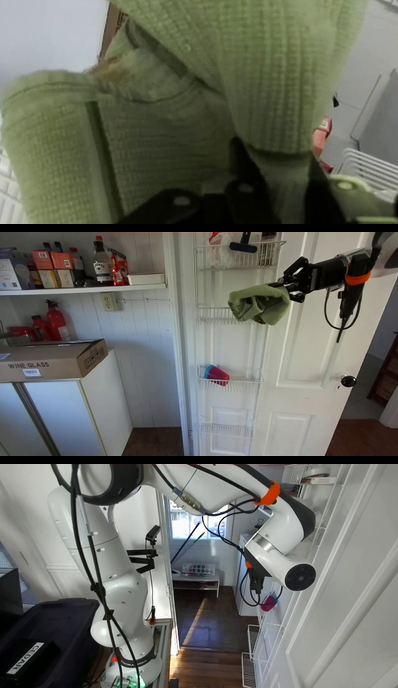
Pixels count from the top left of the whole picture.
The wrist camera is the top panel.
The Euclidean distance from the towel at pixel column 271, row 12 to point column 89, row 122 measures 66 millimeters.
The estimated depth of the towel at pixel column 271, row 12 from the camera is 117 millimeters.
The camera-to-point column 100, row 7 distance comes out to 992 millimeters.
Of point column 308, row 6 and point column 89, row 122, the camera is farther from point column 89, row 122.
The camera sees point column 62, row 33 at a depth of 1032 millimeters.
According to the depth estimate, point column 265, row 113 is 126 millimeters from the camera.
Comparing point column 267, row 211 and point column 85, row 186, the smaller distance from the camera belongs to point column 267, row 211.
